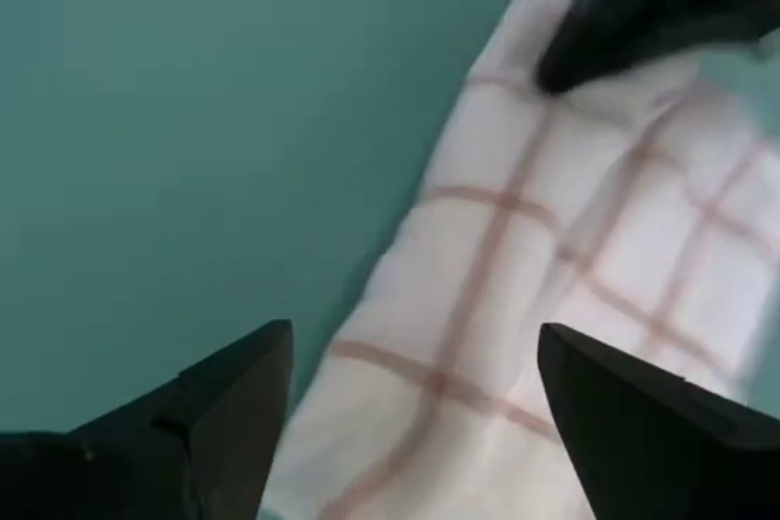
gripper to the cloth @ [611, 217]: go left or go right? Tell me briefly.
Measured against the claw, the cloth @ [611, 217] lies right.

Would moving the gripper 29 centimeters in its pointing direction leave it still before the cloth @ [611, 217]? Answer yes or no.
no

